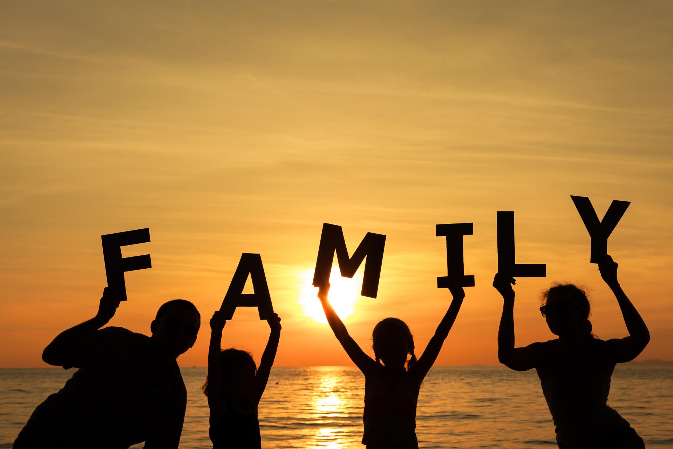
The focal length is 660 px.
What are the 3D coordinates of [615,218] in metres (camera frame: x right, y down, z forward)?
(2.25, -0.05, 5.32)

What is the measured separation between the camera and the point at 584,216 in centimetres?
534

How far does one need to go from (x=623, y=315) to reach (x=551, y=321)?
0.45m

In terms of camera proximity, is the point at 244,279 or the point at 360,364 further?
the point at 244,279

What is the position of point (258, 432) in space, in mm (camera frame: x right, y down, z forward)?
(-620, 1662, 5266)

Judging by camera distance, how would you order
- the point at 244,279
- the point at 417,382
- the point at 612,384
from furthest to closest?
the point at 612,384
the point at 244,279
the point at 417,382

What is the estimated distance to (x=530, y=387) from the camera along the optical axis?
244 feet

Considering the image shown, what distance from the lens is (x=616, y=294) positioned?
441 cm

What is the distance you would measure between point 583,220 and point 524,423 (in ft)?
89.7

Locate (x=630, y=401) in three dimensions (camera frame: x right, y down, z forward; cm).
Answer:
(2014, 1214, 4516)

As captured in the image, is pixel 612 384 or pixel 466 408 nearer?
pixel 466 408

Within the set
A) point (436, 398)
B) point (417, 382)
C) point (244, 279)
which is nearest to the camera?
point (417, 382)

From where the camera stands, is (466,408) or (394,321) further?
(466,408)

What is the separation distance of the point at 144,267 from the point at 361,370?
2.00 meters

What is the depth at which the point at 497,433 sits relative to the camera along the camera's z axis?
89.5ft

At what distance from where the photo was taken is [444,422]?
32688mm

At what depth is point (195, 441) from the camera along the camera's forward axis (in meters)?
24.0

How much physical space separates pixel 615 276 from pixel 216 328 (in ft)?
9.61

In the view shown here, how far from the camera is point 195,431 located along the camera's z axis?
2712 centimetres

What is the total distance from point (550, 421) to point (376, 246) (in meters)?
27.5

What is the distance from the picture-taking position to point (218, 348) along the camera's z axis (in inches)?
196

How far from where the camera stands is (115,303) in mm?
3998

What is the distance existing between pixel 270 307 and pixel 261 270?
1.11 feet
